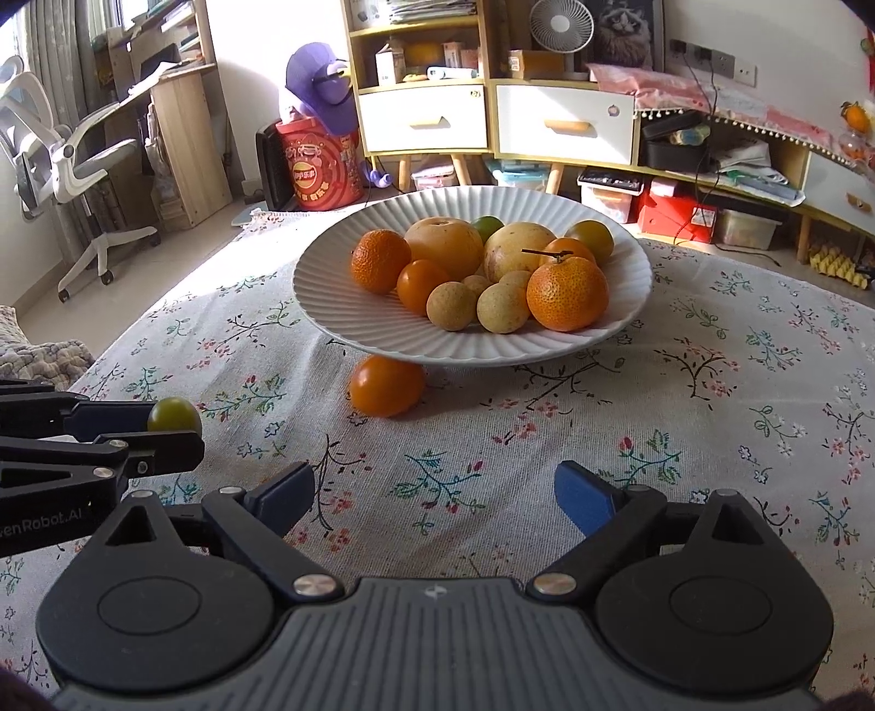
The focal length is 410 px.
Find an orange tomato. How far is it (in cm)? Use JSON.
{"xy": [384, 386], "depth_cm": 18.0}
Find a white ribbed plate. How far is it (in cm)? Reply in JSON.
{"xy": [375, 324], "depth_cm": 20.3}
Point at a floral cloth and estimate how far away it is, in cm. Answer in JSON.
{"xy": [739, 381], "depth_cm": 17.8}
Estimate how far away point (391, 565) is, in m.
0.138
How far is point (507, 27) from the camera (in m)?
0.794
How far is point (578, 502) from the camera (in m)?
0.110
